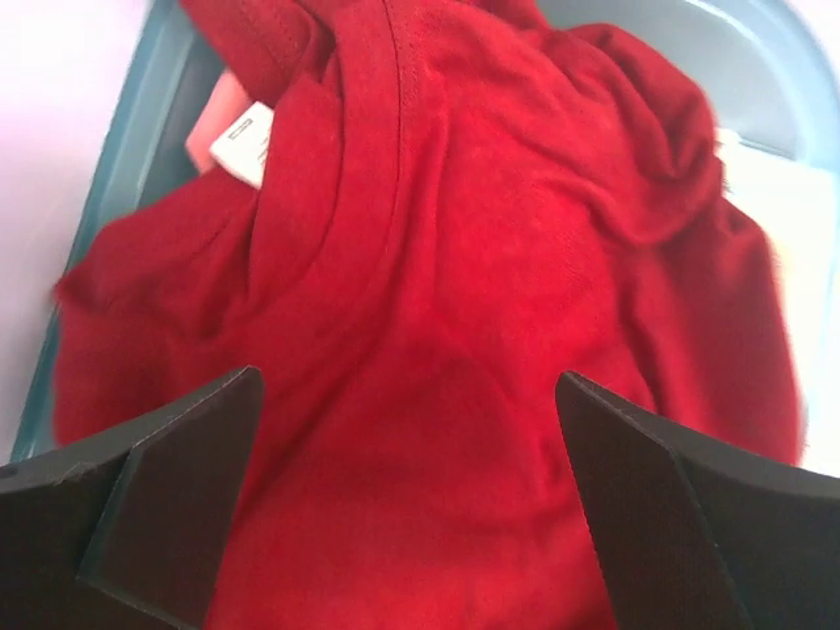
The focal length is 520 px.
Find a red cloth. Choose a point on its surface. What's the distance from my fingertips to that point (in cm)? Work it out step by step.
Where the fingertips would meet: at (404, 382), depth: about 14.9 cm
Red cloth: at (488, 213), depth: about 18.6 cm
Ahead = object depth - fingertip depth = 18.6 - 14.9 = 3.7 cm
Right of the fingertips: about 3.0 cm
Down from the fingertips: about -5.7 cm
Total distance = sqrt(ahead^2 + right^2 + down^2) = sqrt(3.7^2 + 3.0^2 + (-5.7)^2) = 7.4 cm
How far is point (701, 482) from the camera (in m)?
0.08
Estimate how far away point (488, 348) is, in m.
0.18
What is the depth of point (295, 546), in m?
0.16
